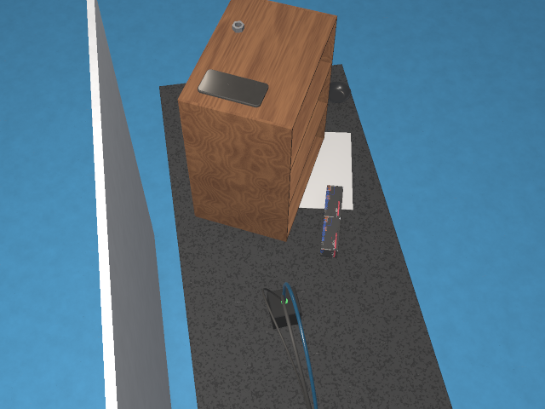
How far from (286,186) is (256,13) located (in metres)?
0.43

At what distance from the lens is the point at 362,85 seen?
3461 mm

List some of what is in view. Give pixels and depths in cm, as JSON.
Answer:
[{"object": "phone", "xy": [233, 88], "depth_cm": 160.7}]

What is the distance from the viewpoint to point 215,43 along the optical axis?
169.9cm

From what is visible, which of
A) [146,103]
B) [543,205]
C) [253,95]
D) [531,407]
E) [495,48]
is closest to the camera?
[253,95]

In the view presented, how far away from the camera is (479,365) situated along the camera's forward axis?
267.0cm

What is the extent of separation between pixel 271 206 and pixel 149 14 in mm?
2246

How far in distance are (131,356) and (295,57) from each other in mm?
781

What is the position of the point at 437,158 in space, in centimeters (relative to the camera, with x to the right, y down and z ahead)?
(74.1, -20.9, 321.6)

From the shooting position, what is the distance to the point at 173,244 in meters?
2.95

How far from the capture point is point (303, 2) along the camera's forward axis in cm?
379.1

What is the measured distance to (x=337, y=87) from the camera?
2.25 m

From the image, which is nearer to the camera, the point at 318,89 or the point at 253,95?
the point at 253,95

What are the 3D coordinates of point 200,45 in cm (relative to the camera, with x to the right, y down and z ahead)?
(-36.3, -80.1, 360.5)

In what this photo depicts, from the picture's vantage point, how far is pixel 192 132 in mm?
1675

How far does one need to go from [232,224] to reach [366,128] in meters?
1.51

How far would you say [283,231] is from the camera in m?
1.90

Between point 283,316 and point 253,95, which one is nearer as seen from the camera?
point 253,95
